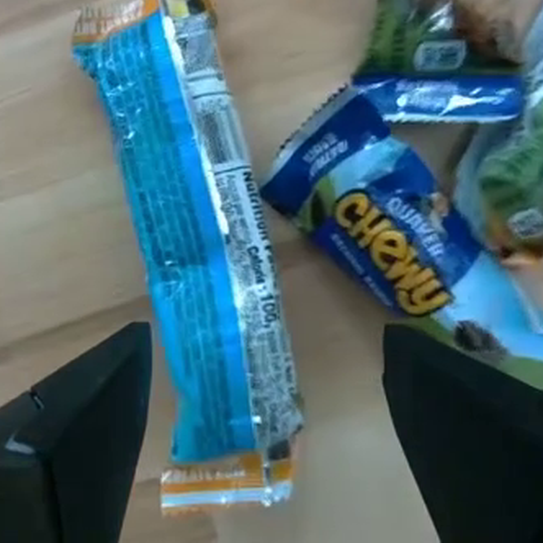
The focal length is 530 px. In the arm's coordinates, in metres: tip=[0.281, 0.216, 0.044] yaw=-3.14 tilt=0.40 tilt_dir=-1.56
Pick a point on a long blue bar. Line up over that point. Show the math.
Long blue bar: pixel (201, 323)
Spot straight below the gripper: (262, 337)
Offset right in the image ≈ -0.014 m
Offset up in the image ≈ 0.003 m
Image right, in the arm's axes = (cos(yaw), sin(yaw)) = (cos(-3.14), sin(-3.14)) = (-1.000, -0.002)
Image up, in the arm's axes = (-sin(yaw), cos(yaw)) = (0.002, -1.000)
Move = offset right * image right + offset up * image up = -0.014 * (-1.000, -0.002) + 0.003 * (0.002, -1.000) = (0.014, -0.003) m
Target = tip + move = (0.281, 0.216) + (0.014, -0.003) = (0.295, 0.213) m
Length of the move = sqrt(0.014^2 + (-0.003)^2) = 0.014 m
Lined up already (within 0.02 m)? 0.014 < 0.02, so yes
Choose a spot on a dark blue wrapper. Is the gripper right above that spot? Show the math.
Dark blue wrapper: pixel (386, 223)
Spot straight below the gripper: (262, 337)
Offset right in the image ≈ 0.029 m
Offset up in the image ≈ 0.027 m
Image right, in the arm's axes = (cos(yaw), sin(yaw)) = (cos(-3.14), sin(-3.14)) = (-1.000, -0.002)
Image up, in the arm's axes = (-sin(yaw), cos(yaw)) = (0.002, -1.000)
Move = offset right * image right + offset up * image up = 0.029 * (-1.000, -0.002) + 0.027 * (0.002, -1.000) = (-0.029, -0.027) m
Target = tip + move = (0.281, 0.216) + (-0.029, -0.027) = (0.252, 0.189) m
Length of the move = sqrt((-0.029)^2 + (-0.027)^2) = 0.040 m
Lined up (within 0.02 m)? 0.040 >= 0.02, so no
